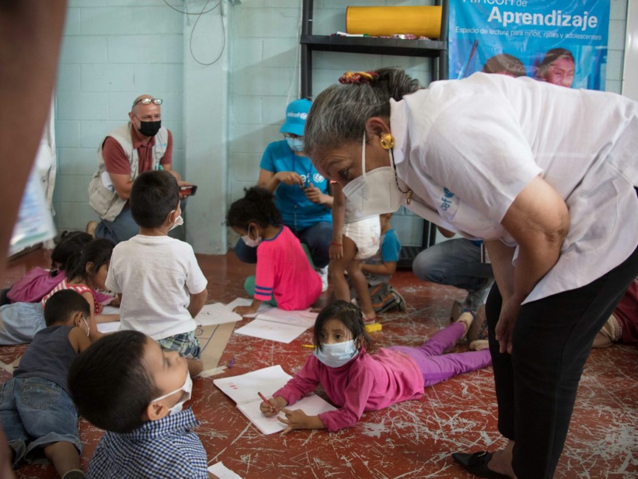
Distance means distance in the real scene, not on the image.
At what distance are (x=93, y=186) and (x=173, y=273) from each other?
196 centimetres

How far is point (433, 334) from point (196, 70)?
111 inches

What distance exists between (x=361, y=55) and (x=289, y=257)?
210 centimetres

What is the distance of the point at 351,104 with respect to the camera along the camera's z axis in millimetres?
1257

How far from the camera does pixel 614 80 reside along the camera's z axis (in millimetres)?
4559

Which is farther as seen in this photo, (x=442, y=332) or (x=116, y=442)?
(x=442, y=332)

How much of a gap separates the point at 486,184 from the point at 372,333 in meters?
1.93

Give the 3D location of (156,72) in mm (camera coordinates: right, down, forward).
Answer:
(-1322, -1353, 4577)

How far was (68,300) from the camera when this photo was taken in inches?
81.8

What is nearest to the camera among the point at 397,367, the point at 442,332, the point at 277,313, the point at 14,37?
the point at 14,37

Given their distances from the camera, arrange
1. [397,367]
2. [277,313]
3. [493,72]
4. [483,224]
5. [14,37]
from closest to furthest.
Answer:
[14,37]
[483,224]
[397,367]
[277,313]
[493,72]

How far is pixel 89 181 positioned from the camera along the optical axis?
4751 mm

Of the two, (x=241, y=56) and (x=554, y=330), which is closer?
(x=554, y=330)

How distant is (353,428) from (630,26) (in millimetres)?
4147

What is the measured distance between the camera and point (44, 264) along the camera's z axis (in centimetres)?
405

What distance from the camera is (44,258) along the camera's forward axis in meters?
4.24

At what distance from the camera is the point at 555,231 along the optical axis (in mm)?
1095

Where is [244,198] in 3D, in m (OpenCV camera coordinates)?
(-0.44, -0.24, 3.31)

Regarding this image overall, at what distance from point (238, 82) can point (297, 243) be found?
1.91 m

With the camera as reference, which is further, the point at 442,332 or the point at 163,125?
the point at 163,125

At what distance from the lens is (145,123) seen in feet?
11.9

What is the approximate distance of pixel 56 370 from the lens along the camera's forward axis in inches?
73.0

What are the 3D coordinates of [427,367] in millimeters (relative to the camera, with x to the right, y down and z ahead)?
(434, 513, 2263)
